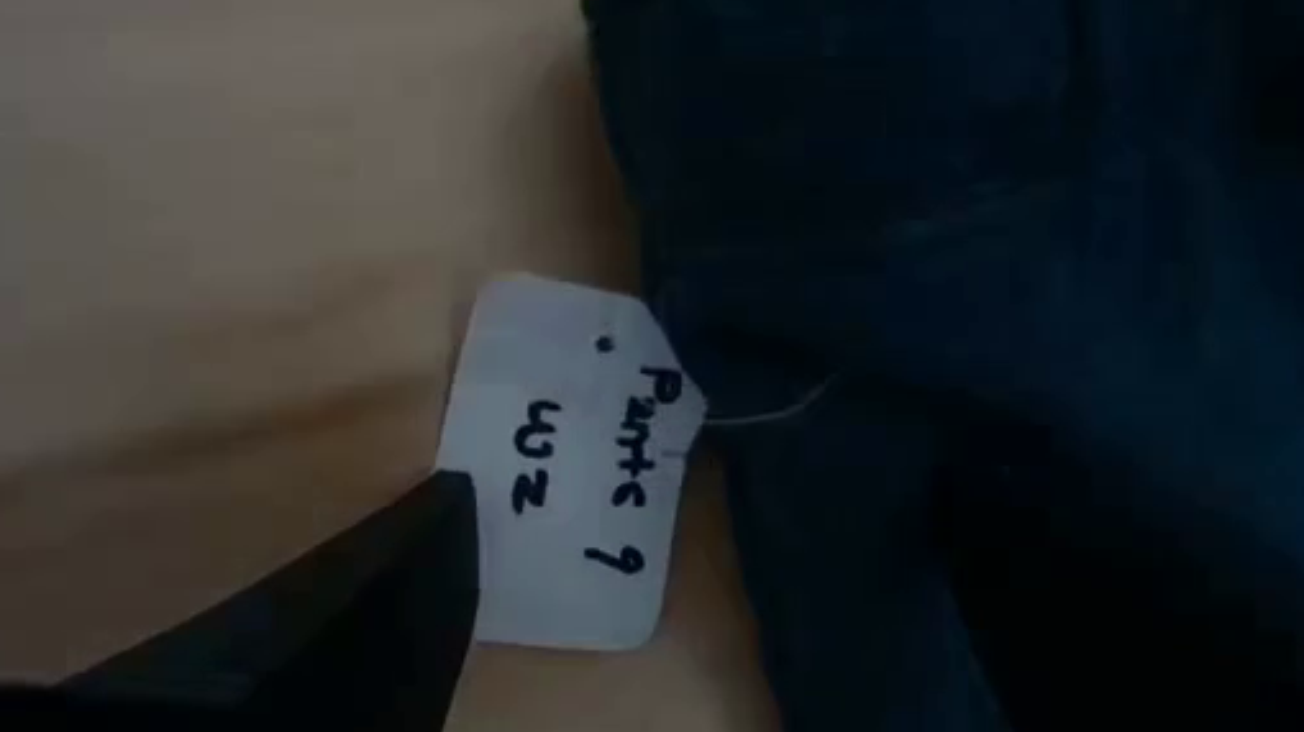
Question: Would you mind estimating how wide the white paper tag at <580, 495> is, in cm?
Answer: I'd say 3.2 cm.

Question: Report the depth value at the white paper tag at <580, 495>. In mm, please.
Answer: 108 mm, roughly.

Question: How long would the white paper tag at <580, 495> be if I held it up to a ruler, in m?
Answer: Estimated 0.047 m.

